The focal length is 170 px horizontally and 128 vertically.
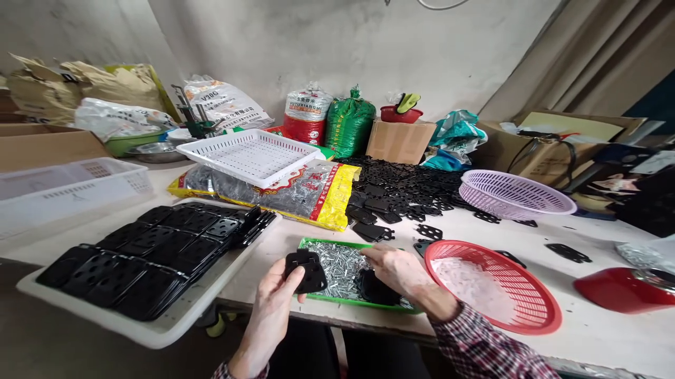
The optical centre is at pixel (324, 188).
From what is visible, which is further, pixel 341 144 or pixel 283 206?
pixel 341 144

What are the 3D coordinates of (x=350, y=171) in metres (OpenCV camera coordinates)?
(0.092, -0.079, 0.590)

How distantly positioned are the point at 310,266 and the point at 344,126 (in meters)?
1.01

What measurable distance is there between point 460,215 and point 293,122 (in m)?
1.12

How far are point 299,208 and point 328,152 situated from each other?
72.2 cm

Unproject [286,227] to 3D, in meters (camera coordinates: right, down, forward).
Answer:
(-0.108, 0.145, 0.470)

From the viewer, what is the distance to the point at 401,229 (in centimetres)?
50.1

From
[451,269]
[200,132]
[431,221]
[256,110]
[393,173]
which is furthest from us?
[256,110]

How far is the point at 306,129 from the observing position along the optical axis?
1.10 meters

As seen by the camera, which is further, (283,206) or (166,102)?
(166,102)

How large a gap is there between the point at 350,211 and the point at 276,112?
123.1cm

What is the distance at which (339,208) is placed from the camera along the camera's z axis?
0.49 metres

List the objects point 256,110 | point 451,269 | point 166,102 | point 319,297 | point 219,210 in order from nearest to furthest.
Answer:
point 319,297, point 451,269, point 219,210, point 256,110, point 166,102

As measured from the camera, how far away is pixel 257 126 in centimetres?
123.1

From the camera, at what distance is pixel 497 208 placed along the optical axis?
22.34 inches

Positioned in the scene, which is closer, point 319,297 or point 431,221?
point 319,297

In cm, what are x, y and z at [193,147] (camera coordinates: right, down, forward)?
(-43.2, -18.1, 54.7)

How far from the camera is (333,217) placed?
466 mm

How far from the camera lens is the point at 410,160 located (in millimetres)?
956

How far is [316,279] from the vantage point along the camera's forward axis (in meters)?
0.27

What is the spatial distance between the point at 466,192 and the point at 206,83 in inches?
64.79

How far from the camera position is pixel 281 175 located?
0.53 m

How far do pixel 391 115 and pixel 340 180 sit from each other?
650mm
